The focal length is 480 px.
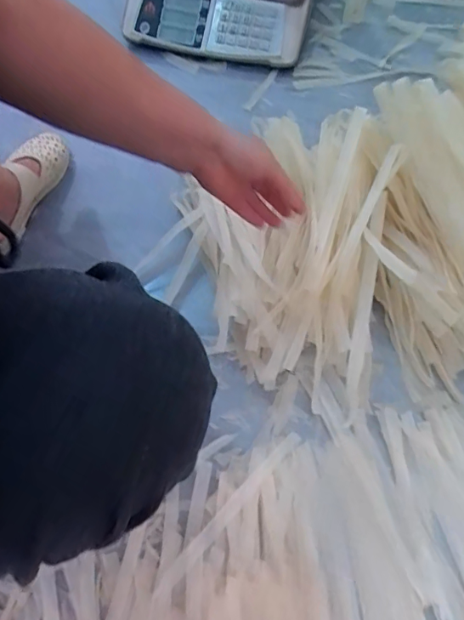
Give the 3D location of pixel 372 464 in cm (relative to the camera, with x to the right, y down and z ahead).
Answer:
(17.9, 19.6, 61.7)

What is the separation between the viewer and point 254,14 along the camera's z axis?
85.8 cm

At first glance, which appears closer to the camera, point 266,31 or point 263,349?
point 263,349

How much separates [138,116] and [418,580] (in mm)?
574

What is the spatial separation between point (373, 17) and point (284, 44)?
23.4 centimetres

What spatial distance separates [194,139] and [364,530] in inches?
18.99

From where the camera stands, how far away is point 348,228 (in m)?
0.652

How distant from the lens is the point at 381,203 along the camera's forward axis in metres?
0.671

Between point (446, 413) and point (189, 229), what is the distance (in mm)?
444

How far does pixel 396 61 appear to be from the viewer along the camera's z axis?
0.979 m

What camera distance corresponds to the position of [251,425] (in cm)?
64.7

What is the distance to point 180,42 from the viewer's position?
909mm

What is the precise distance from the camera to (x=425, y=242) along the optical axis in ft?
2.102

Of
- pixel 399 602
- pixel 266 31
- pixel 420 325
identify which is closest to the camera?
pixel 399 602

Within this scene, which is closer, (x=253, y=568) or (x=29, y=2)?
(x=29, y=2)

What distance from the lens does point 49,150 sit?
80.0cm

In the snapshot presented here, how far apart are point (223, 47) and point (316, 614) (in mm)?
906

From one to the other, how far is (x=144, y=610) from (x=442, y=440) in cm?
40.5

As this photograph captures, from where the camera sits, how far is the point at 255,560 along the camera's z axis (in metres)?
0.559

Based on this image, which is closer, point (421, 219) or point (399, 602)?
point (399, 602)

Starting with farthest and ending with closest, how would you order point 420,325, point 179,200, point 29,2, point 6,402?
point 179,200, point 420,325, point 29,2, point 6,402

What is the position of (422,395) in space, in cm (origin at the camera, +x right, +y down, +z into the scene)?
(24.7, 11.1, 62.4)

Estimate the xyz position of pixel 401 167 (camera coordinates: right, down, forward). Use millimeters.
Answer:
(225, -189, 631)
